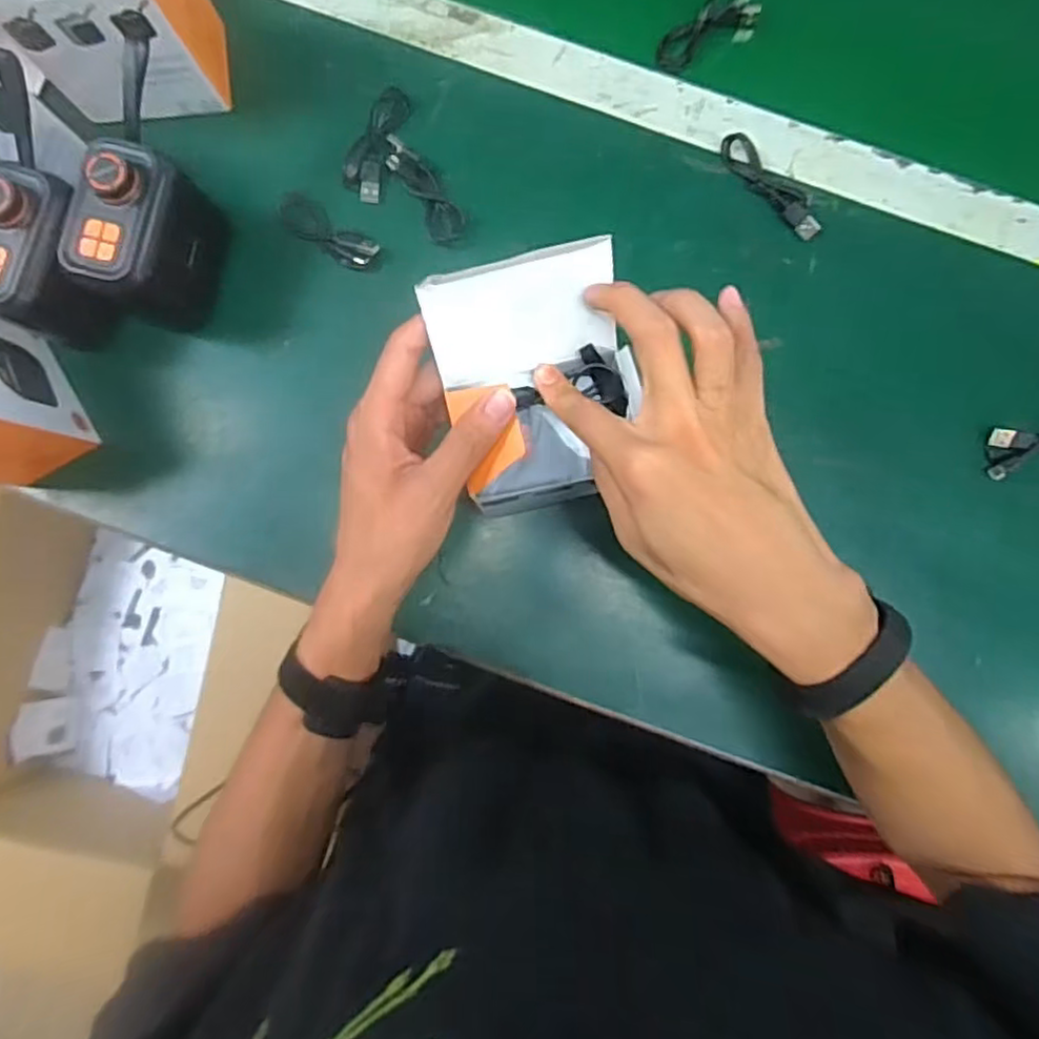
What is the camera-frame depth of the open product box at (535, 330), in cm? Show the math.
Opposite edges: (510, 258), (571, 499)
True size across the view ≈ 12.9 cm
Size in pixels = sqrt((571 - 510)^2 + (499 - 258)^2) = 249 px
Focal length ≈ 700 px
Depth = focal length * true size / size in pixels = 700 * 12.9 / 249 = 36.3 cm
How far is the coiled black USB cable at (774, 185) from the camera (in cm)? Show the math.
Opposite edges: (722, 138), (820, 233)
True size across the view ≈ 9.7 cm
Size in pixels = sqrt((820 - 722)^2 + (233 - 138)^2) = 136 px
Depth = focal length * true size / size in pixels = 700 * 9.7 / 136 = 49.9 cm
